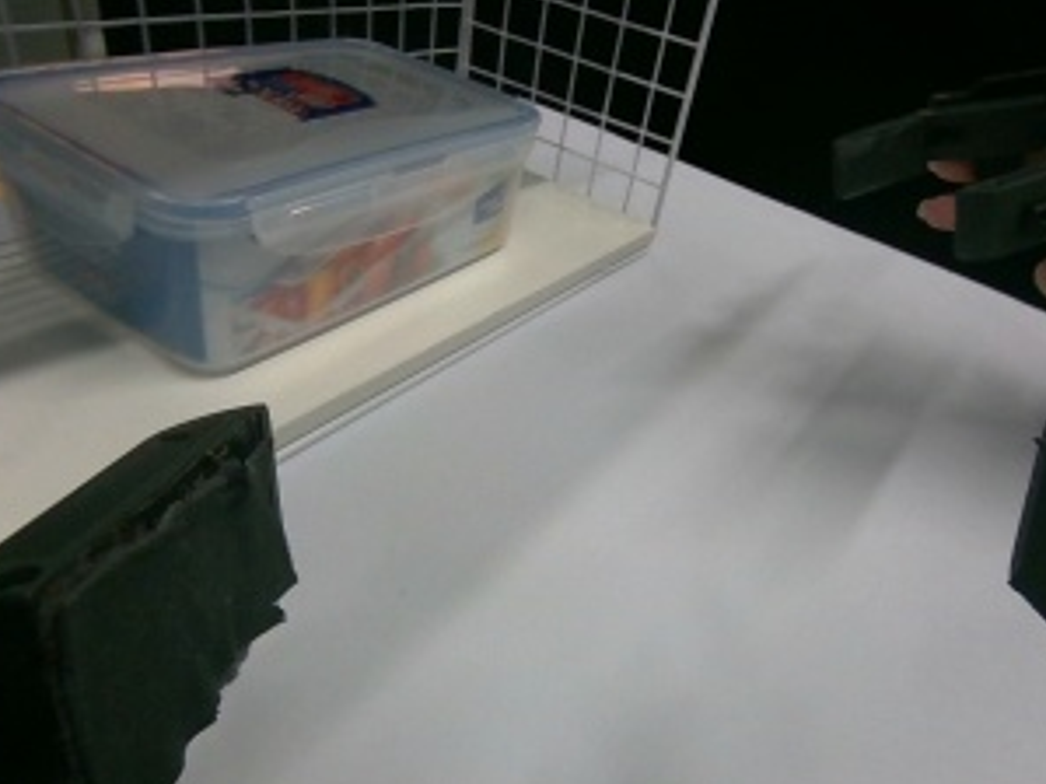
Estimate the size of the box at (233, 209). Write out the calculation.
True size: about 19.0 cm
Edge pixels: (28, 228), (515, 184)
Size in the image = sqrt((515 - 28)^2 + (228 - 184)^2) = 489 px
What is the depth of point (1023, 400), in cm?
39.9
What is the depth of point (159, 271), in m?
0.239
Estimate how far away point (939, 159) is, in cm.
30.9
